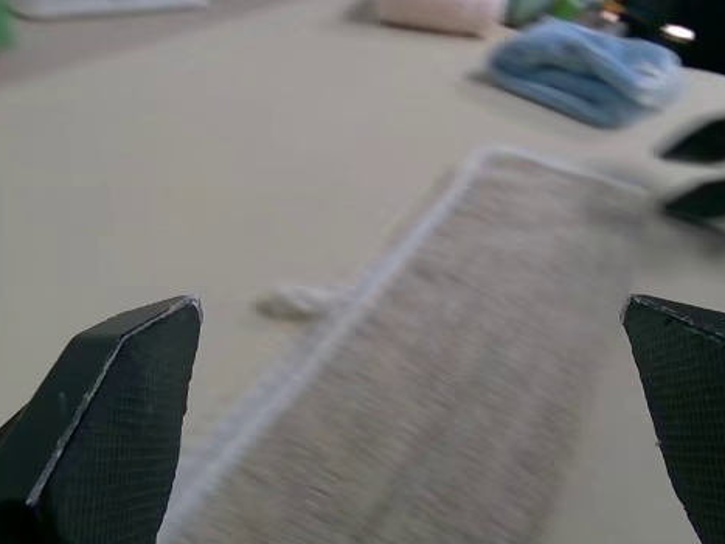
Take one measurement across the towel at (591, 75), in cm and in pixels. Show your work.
Physical size ≈ 16.4 cm
Edges: (493, 52), (674, 96)
Apparent size = sqrt((674 - 493)^2 + (96 - 52)^2) = 186 px
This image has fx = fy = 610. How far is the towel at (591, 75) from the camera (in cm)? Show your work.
Distance = focal length * physical size / apparent size = 610 * 16.4 / 186 = 53.8 cm
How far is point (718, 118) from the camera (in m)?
0.344
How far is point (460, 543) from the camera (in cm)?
18.0
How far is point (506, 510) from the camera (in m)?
0.192
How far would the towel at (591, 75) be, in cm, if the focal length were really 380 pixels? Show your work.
Distance = focal length * physical size / apparent size = 380 * 16.4 / 186 = 33.5 cm
